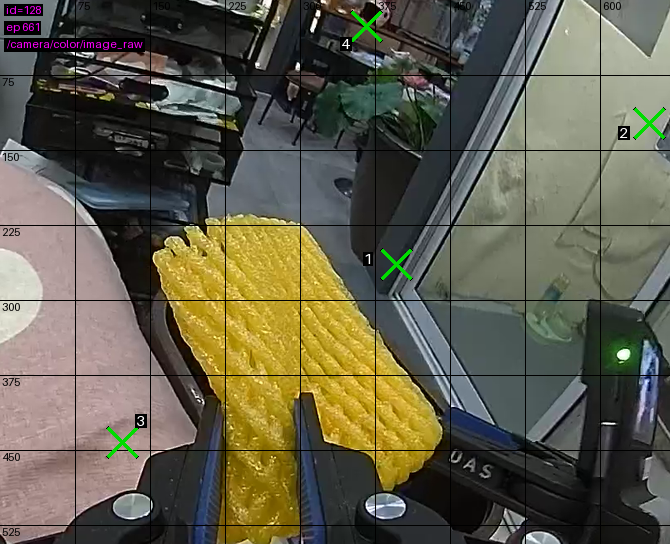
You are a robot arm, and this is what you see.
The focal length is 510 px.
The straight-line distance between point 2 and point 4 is 2.72 metres.
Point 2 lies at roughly 1.78 metres from the camera.
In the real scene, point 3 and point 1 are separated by 1.69 metres, point to point.
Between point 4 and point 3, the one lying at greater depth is point 4.
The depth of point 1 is 1.85 metres.
